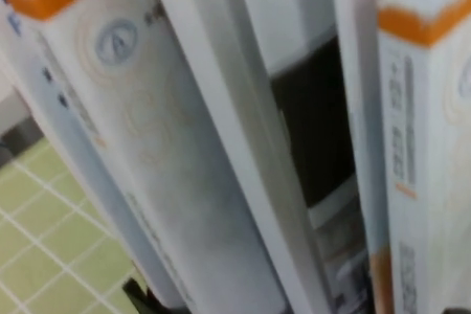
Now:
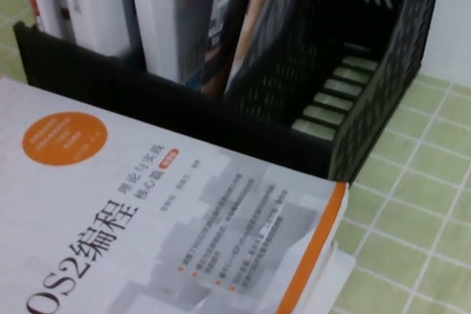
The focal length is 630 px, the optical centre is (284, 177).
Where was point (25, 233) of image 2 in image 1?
out of view
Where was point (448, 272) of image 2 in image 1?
out of view
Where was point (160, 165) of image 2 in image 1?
out of view
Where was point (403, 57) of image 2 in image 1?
out of view
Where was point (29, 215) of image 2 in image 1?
out of view
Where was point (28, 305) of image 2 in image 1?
out of view
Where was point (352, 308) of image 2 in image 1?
out of view
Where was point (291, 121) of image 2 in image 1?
out of view
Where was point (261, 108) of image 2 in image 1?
out of view
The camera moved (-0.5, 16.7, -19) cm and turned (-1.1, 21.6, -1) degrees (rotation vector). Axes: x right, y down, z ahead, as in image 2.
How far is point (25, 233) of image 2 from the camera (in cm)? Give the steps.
In image 1: out of view, so can't triangulate
Estimated depth ≈ 34.0 cm
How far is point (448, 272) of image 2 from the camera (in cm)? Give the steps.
In image 1: out of view, so can't triangulate
Estimated depth ≈ 42.3 cm
